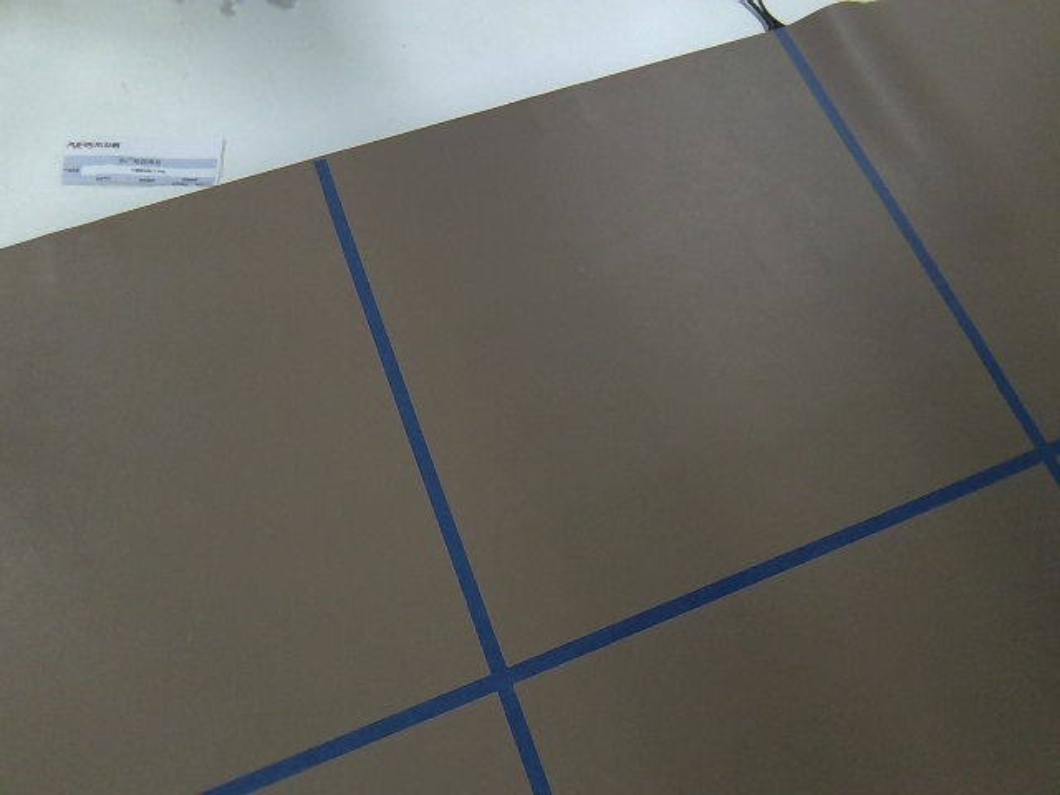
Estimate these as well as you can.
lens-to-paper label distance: 27 in
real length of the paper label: 6 in
